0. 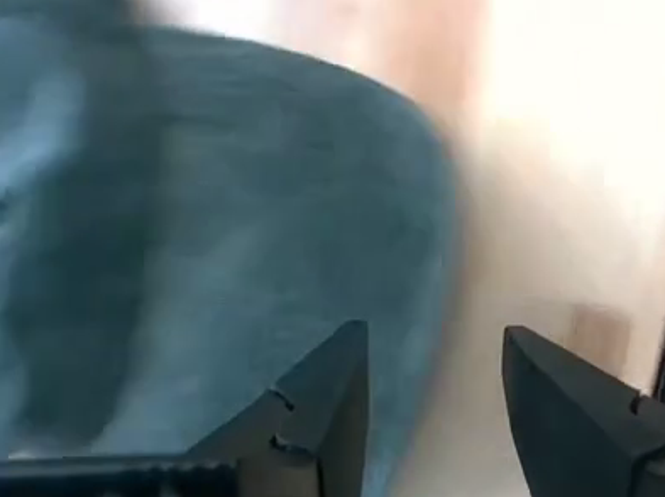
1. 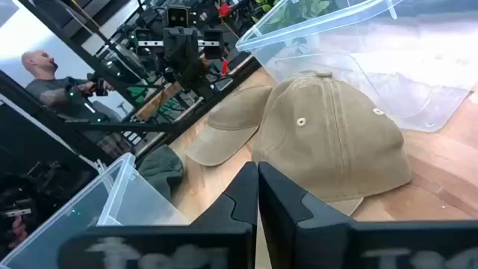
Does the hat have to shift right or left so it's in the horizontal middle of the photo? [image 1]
left
